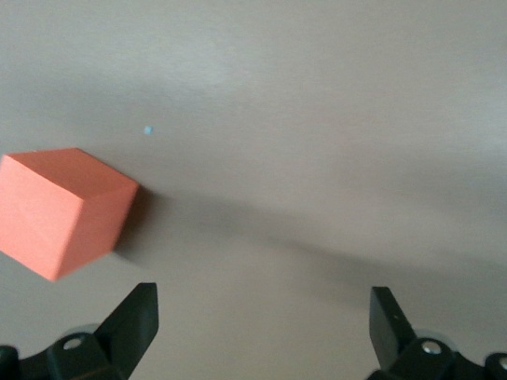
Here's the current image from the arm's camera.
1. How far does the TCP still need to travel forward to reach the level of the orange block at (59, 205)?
6.1 cm
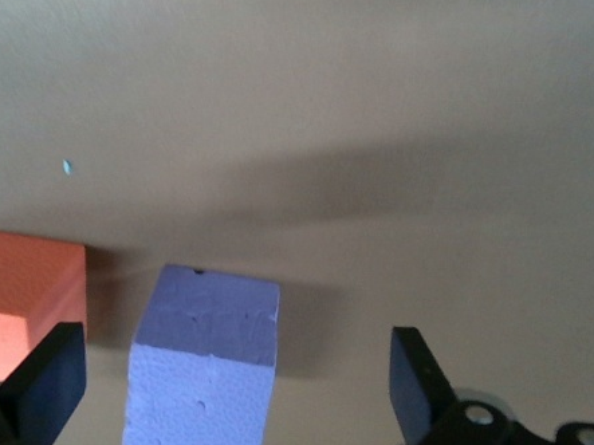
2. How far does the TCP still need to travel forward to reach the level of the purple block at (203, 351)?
4.4 cm
